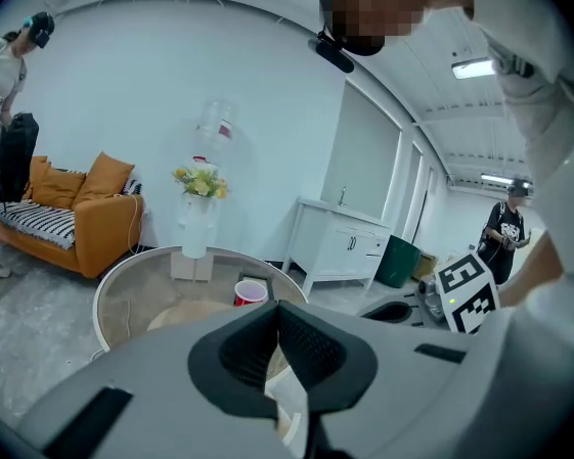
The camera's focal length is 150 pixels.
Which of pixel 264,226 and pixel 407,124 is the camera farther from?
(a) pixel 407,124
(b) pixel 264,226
a
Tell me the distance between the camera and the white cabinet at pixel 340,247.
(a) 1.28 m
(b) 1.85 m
a
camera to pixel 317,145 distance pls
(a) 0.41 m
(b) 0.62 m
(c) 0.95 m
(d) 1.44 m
d
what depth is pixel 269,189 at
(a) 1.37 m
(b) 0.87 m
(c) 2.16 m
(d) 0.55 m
a
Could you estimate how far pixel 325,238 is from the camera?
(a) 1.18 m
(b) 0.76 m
a
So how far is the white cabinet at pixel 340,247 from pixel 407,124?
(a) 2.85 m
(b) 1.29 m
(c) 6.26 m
a
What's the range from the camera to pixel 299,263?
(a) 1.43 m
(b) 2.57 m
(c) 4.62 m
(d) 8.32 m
a
